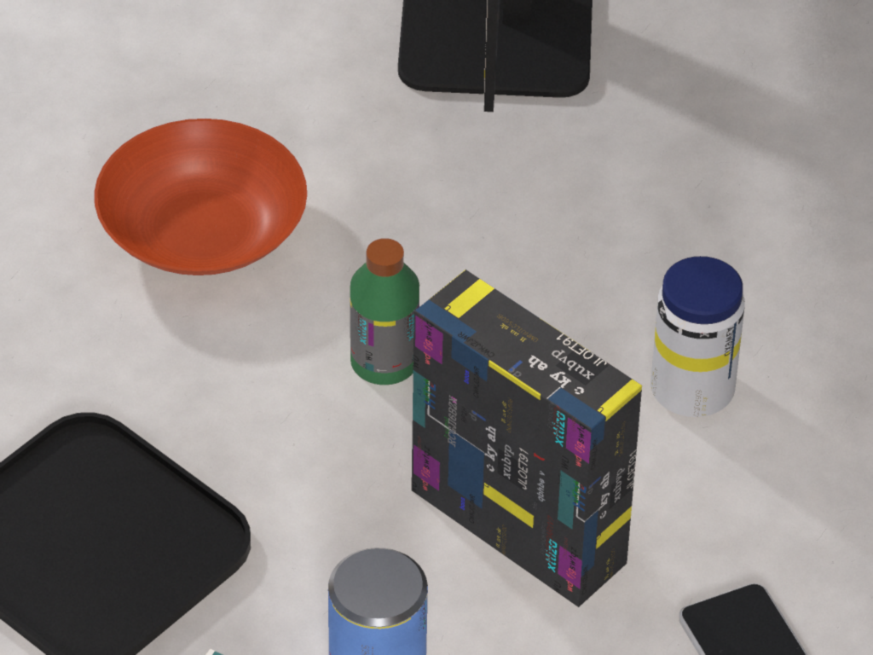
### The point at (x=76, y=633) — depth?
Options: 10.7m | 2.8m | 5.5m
2.8m

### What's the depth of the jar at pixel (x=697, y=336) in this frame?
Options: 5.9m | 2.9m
2.9m

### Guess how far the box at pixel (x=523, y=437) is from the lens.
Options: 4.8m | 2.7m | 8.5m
2.7m

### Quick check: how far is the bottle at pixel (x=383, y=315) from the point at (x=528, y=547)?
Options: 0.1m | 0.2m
0.2m

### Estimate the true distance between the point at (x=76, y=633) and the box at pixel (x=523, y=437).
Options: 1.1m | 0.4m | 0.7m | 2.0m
0.4m

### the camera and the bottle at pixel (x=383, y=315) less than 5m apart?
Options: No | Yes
Yes

